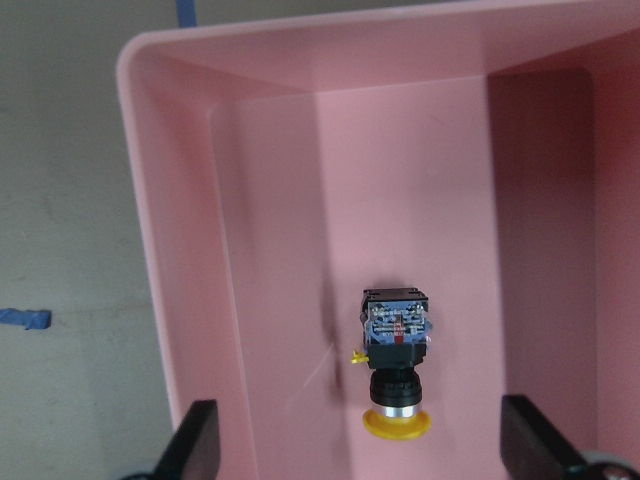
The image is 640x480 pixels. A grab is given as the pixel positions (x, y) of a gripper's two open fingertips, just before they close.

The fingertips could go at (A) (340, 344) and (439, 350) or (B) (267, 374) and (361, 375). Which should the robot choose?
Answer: A

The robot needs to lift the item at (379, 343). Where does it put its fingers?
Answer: [[342, 353], [436, 350]]

